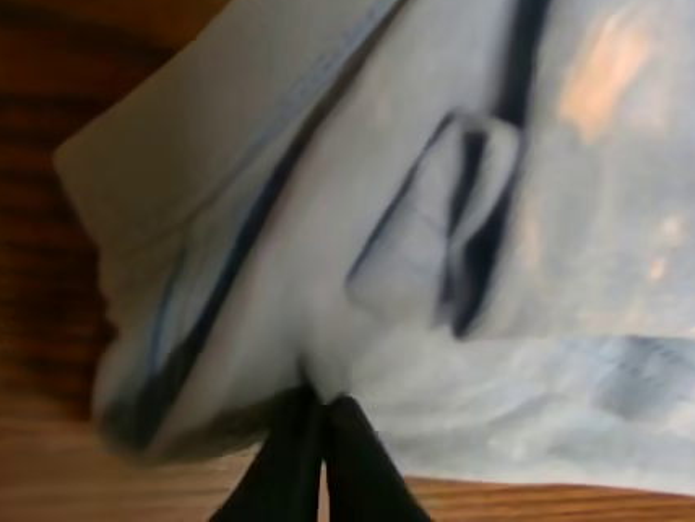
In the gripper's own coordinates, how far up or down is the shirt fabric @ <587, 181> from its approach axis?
3.7 centimeters up
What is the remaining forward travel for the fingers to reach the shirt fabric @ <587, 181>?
Approximately 2.2 centimeters
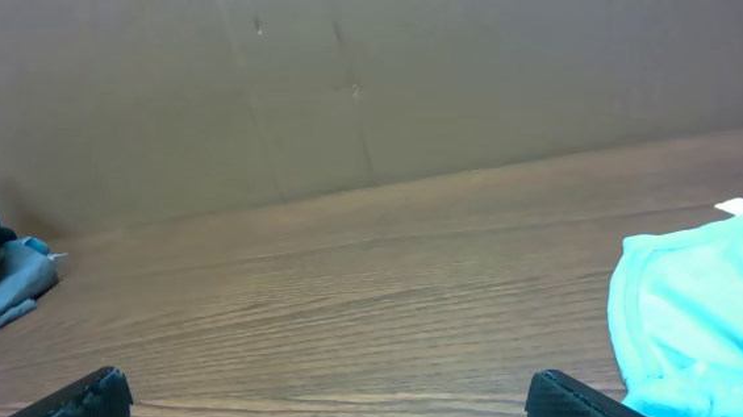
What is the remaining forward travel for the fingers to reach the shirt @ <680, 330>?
Approximately 16.6 centimeters
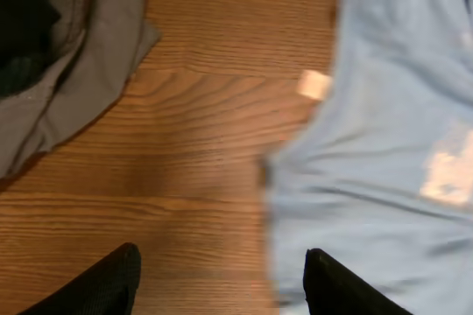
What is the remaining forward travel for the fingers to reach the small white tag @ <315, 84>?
Approximately 22.1 centimeters
